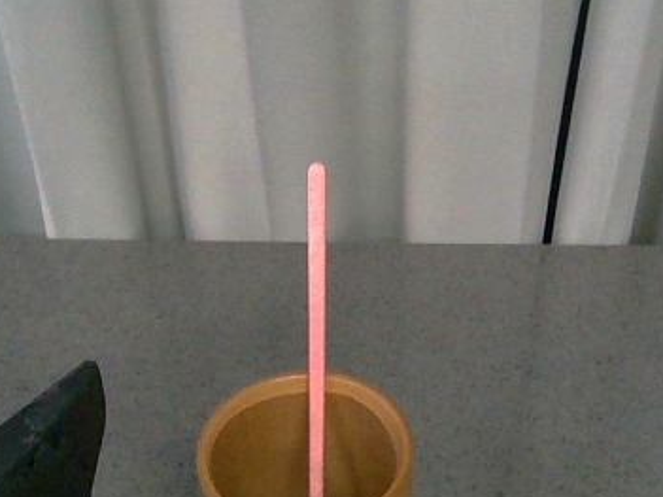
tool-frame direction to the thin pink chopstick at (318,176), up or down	down
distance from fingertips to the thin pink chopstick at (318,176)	19.8 cm
